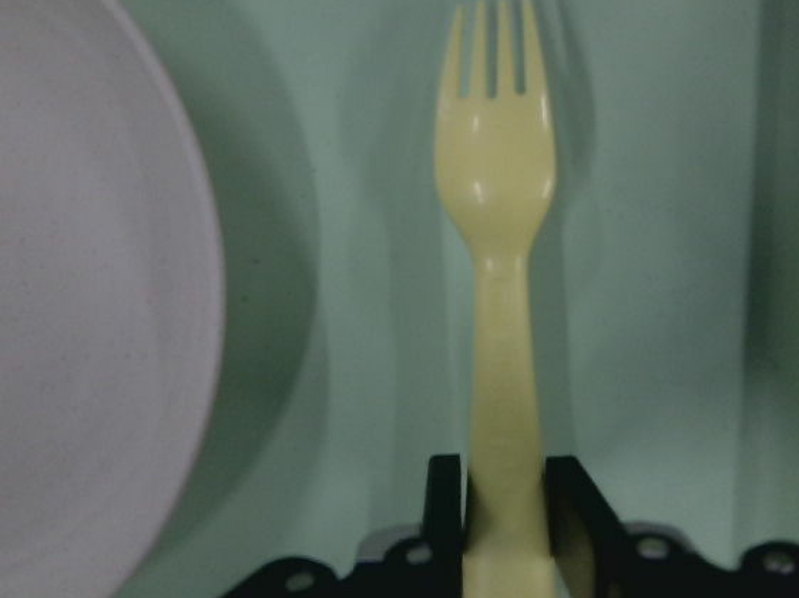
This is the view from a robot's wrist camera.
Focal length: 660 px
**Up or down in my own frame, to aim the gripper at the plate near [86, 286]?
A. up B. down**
A.

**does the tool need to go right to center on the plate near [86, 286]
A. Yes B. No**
B.

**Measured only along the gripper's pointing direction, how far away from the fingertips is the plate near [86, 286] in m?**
0.014 m

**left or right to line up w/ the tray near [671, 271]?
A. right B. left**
A.

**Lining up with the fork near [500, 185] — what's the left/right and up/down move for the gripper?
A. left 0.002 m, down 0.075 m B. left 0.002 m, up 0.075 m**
B.

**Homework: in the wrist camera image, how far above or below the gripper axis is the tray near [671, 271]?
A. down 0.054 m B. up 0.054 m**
B.

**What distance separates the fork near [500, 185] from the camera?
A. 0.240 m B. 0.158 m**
B.

